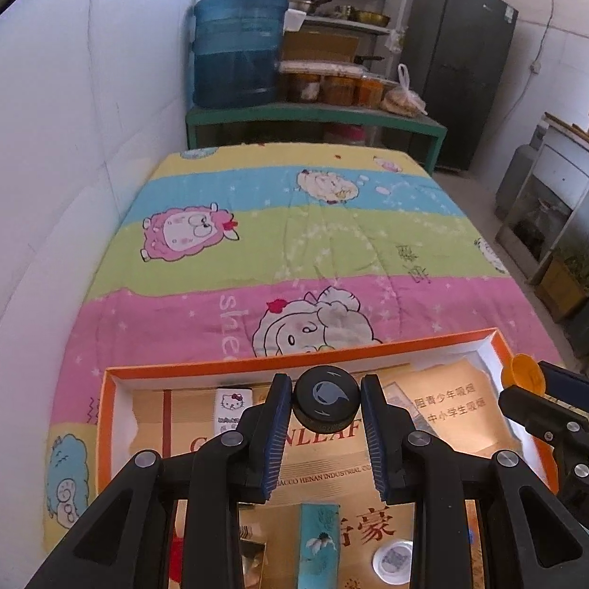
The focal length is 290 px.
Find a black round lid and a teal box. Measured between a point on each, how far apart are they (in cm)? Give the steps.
Black round lid: at (327, 396), depth ~ 11.8 cm
Teal box: at (311, 548), depth ~ 12.1 cm
Gap across the image ~ 9.6 cm
Depth gap = 12.1 - 11.8 = 0.3 cm
Total distance = sqrt(gap across the image**2 + depth gap**2) = sqrt(9.6**2 + 0.3**2) = 9.6 cm
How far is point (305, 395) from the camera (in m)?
0.118
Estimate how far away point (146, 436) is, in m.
0.157
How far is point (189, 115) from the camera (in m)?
0.617
